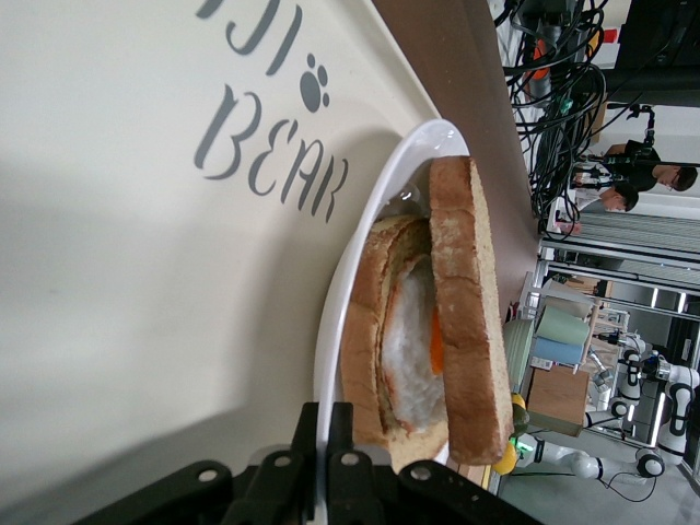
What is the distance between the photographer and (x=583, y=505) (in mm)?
2219

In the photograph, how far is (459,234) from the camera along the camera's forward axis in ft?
0.606

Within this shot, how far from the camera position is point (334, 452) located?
0.126 m

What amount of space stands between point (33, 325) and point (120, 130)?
4.5 cm

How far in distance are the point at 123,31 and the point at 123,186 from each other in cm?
3.3

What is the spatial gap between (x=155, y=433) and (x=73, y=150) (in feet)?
0.255

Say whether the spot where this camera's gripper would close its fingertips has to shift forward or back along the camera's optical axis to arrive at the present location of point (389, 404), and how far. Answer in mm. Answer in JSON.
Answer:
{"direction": "forward", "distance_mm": 20}

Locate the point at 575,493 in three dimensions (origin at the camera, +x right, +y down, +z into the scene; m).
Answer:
(1.220, 1.243, 2.304)

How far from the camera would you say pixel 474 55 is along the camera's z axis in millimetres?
331

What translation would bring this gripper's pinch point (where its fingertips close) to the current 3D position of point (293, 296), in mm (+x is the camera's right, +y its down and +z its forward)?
(-13, -51, 3)

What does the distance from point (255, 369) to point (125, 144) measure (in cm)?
8.8

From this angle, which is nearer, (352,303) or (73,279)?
(73,279)

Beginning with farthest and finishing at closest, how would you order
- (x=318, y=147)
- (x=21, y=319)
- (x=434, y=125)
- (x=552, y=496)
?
1. (x=552, y=496)
2. (x=434, y=125)
3. (x=318, y=147)
4. (x=21, y=319)

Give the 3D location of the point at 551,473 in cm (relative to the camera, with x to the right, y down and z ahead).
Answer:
(111.9, 116.0, 237.1)

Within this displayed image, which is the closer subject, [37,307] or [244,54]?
[37,307]

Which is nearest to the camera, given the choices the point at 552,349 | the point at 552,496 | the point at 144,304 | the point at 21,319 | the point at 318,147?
the point at 21,319

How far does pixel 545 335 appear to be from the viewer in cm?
101.2

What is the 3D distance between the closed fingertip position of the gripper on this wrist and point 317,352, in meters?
0.029

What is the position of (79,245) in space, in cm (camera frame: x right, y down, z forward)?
(-5.9, -0.5, 9.1)

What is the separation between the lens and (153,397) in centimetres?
11.5

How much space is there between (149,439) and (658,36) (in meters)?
0.966

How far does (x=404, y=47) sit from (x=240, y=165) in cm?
13.4

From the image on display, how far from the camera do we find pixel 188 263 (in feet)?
0.388

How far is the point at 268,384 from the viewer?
0.532 feet

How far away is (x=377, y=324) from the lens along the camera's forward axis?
17.5 centimetres

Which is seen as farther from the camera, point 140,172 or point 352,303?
point 352,303

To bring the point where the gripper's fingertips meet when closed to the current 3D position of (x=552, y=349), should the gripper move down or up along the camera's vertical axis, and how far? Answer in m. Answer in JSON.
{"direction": "down", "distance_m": 0.137}
